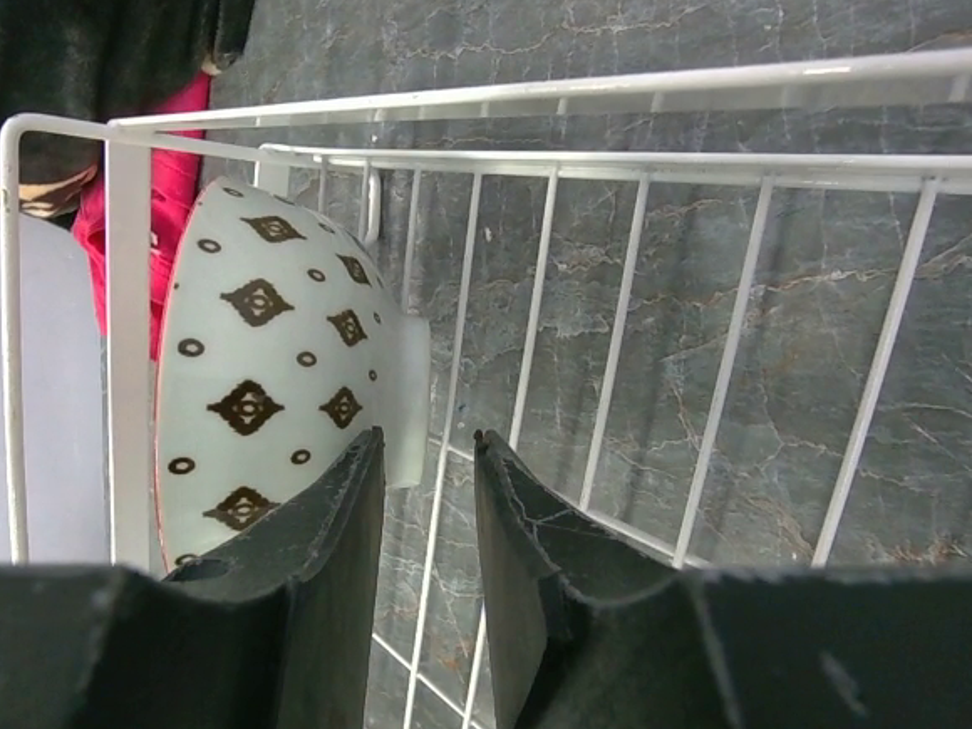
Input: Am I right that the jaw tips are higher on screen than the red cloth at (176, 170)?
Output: no
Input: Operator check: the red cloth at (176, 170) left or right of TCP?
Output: left
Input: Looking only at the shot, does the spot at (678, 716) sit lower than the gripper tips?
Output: yes
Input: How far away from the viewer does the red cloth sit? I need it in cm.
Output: 40.3
